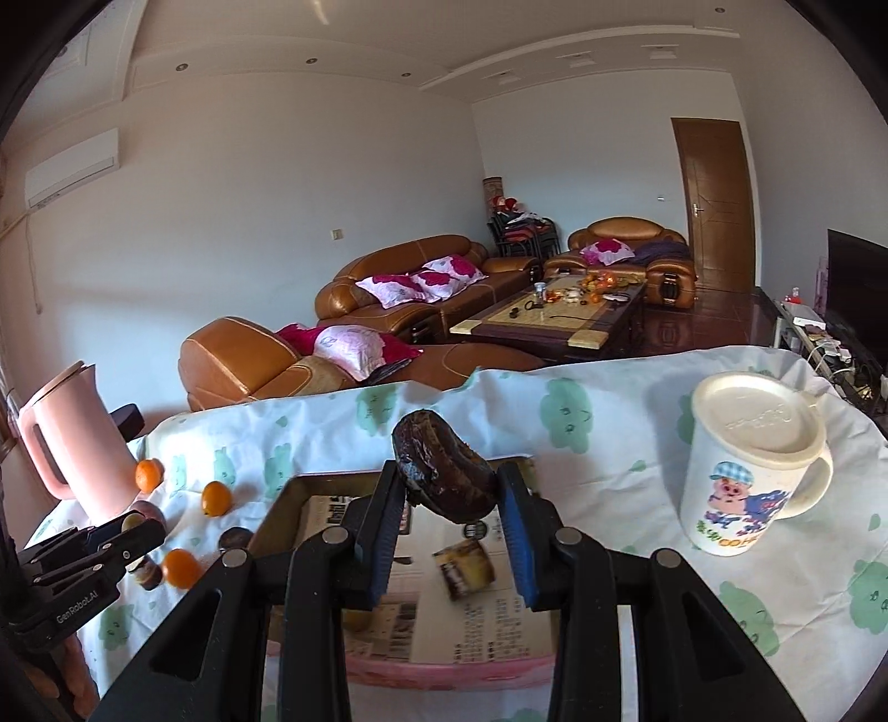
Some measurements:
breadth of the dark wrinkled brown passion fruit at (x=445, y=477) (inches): 1.1
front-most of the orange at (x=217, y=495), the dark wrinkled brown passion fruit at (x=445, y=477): dark wrinkled brown passion fruit
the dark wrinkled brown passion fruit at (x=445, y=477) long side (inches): 1.6
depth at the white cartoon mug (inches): 5.4
